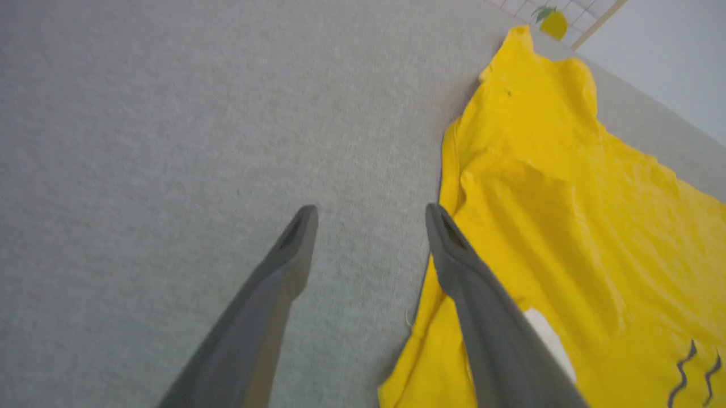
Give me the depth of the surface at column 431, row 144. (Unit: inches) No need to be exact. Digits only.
8

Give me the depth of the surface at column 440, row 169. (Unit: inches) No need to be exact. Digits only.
7

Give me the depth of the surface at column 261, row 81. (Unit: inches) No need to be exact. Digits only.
7

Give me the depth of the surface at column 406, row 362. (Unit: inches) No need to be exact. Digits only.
6

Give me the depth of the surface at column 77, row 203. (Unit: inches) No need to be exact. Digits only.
5

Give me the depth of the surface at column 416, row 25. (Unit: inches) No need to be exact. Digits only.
10

